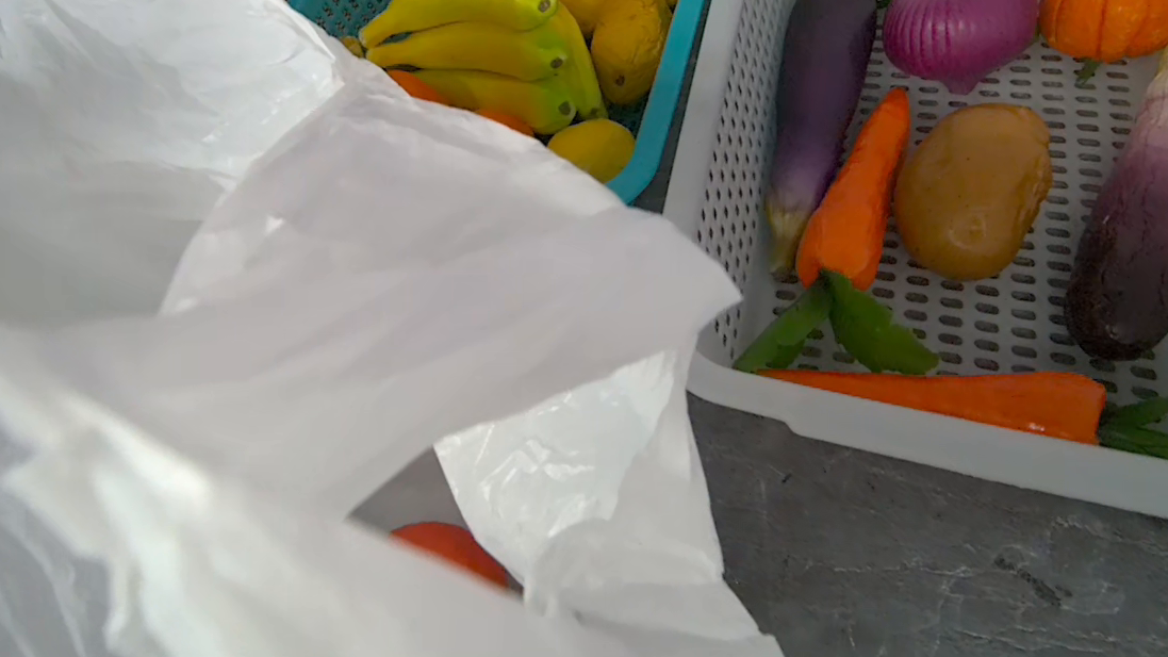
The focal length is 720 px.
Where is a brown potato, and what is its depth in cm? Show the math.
Location: (980, 173)
Endpoints: (931, 269), (1013, 105)
Size in pixels = √((1013 − 931)² + (269 − 105)²) = 183 px
True size ≈ 8.5 cm
Depth = focal length × true size ÷ size in pixels = 720 × 8.5 ÷ 183 = 33.4 cm
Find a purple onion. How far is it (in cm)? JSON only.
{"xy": [965, 13], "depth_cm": 38.1}
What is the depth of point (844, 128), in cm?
39.6
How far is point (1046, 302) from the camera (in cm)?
35.1
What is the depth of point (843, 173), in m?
0.384
